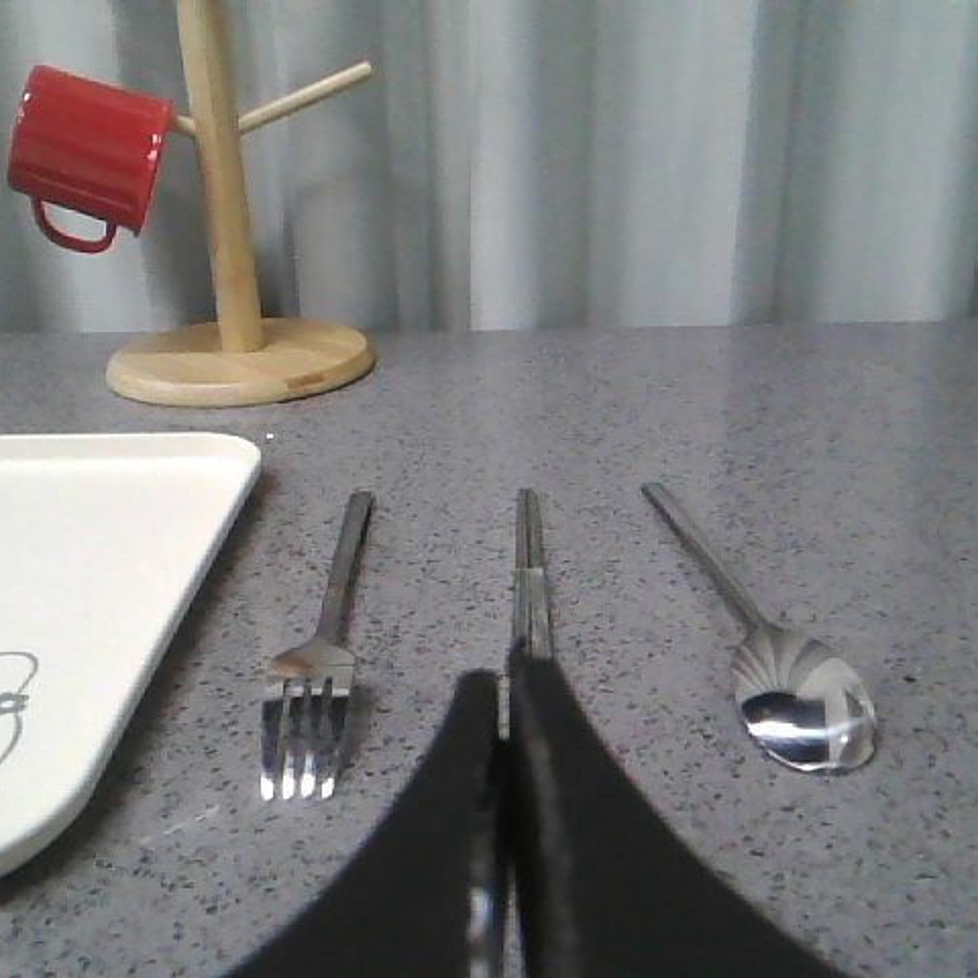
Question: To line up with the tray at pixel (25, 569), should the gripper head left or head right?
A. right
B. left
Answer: B. left

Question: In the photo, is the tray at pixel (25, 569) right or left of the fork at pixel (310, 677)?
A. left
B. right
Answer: A. left

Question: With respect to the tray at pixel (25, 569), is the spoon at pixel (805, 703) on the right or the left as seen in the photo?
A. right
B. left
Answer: A. right

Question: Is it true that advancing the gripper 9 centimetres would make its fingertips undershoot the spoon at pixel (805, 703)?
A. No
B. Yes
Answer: B. Yes

